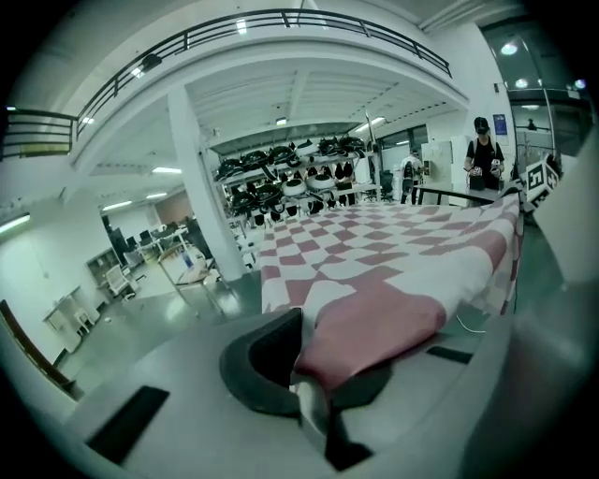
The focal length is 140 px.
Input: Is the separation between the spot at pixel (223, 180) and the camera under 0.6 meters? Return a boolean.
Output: False
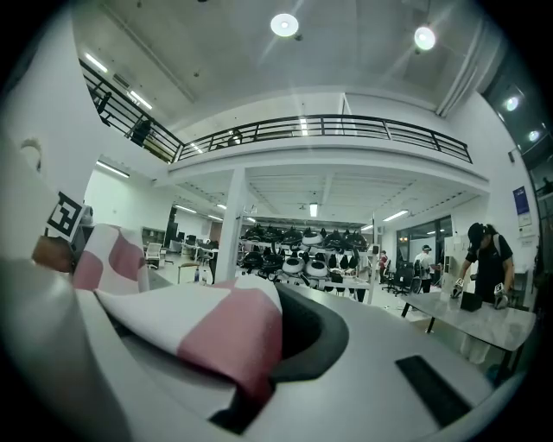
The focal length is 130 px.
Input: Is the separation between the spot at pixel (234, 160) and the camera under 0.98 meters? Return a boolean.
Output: False
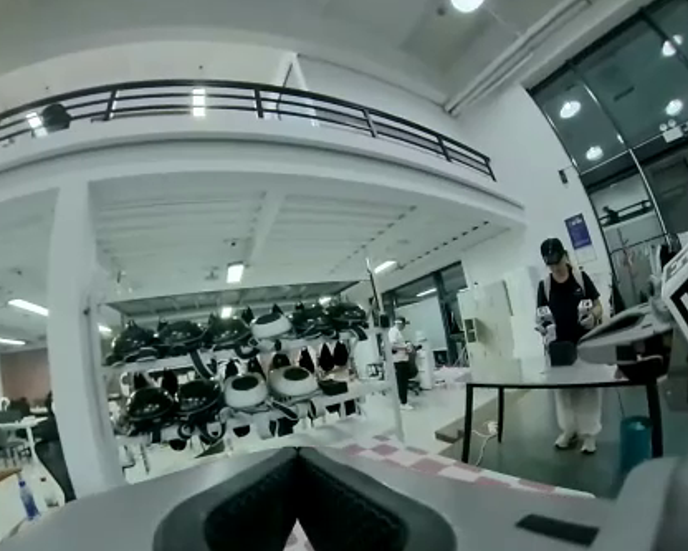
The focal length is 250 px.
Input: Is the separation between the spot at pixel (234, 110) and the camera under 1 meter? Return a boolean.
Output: False
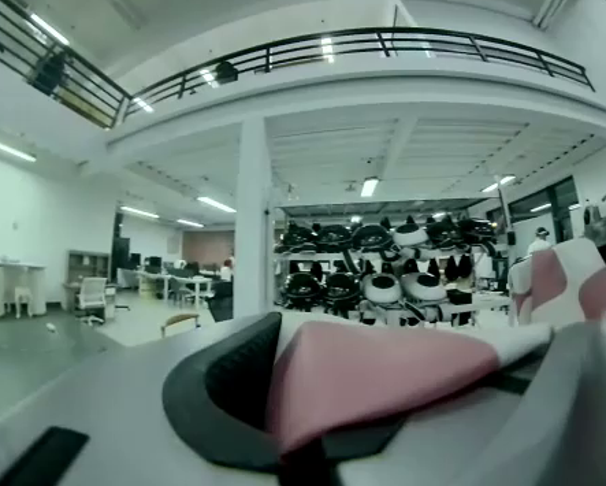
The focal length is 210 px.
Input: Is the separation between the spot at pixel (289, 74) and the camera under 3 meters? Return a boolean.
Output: True
